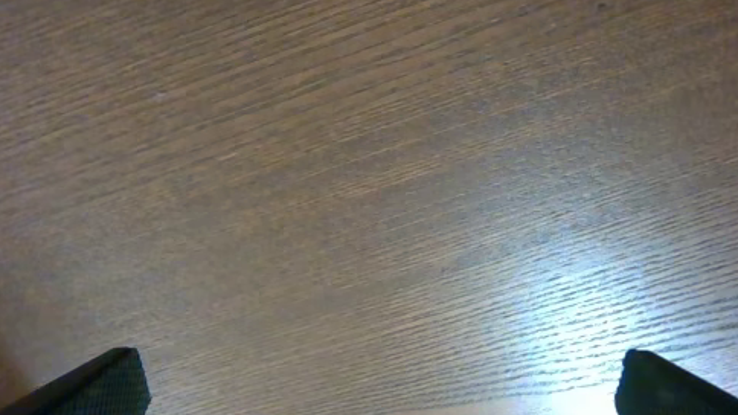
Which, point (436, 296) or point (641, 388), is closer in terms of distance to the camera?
point (641, 388)

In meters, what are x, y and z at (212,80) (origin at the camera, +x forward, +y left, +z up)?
(0.201, 0.063, 0.052)

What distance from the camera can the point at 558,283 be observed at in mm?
228

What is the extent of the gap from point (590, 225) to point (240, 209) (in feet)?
0.511

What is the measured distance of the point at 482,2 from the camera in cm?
19.1

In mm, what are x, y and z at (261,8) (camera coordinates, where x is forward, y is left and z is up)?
(192, 42, 78)

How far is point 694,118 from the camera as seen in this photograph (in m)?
0.204

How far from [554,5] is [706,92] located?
0.248 ft

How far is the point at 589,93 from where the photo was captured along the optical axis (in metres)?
0.201

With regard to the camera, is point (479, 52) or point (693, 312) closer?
point (479, 52)

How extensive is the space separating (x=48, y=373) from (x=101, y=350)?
0.031m

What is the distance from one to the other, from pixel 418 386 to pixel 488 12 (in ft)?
0.575

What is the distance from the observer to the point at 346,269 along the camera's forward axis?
0.226 metres

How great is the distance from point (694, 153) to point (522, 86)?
8.2 cm

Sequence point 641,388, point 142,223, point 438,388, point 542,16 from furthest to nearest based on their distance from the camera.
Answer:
point 438,388
point 142,223
point 542,16
point 641,388

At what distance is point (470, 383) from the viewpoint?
0.805 feet

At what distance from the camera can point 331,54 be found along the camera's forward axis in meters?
0.197

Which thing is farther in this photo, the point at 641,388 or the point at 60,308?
the point at 60,308

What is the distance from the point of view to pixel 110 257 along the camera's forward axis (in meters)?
0.225

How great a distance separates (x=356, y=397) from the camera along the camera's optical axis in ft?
0.814

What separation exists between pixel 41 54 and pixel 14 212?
72 millimetres

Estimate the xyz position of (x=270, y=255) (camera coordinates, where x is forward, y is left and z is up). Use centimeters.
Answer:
(22.4, 4.4, -2.1)

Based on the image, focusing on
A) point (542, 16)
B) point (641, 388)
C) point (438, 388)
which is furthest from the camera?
point (438, 388)
